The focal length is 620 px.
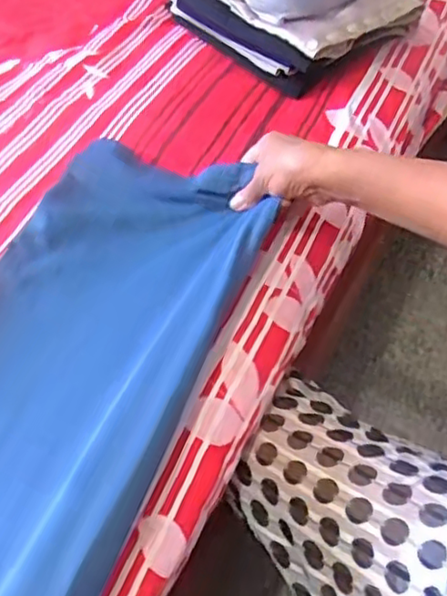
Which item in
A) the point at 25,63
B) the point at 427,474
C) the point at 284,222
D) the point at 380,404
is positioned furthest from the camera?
the point at 380,404

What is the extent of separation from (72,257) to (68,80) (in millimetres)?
294

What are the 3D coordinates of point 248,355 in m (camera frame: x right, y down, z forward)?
(0.021, 0.049, 0.545)

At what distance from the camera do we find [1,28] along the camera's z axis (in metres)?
0.822

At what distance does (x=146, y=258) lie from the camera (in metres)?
0.586

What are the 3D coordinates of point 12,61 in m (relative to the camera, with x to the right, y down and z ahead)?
(-0.274, -0.306, 0.790)

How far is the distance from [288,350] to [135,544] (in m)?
0.206

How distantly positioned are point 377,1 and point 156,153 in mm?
330

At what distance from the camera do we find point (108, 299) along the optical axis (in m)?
0.556

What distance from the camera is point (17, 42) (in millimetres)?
809

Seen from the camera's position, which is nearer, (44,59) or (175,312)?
(175,312)

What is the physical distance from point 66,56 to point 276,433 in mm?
546

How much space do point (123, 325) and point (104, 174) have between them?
0.176 m

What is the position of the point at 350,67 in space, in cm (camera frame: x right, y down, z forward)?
(16.6, -30.0, 79.9)

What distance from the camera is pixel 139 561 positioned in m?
0.457

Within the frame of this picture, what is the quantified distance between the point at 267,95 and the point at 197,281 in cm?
27.5

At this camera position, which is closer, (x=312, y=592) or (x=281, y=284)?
(x=312, y=592)

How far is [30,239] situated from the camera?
582mm

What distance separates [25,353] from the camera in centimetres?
53.2

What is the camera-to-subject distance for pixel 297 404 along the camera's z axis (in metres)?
0.571

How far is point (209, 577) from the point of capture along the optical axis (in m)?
0.869

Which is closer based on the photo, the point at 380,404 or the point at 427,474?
the point at 427,474

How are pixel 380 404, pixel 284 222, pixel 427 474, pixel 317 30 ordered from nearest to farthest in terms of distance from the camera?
pixel 427 474
pixel 284 222
pixel 317 30
pixel 380 404
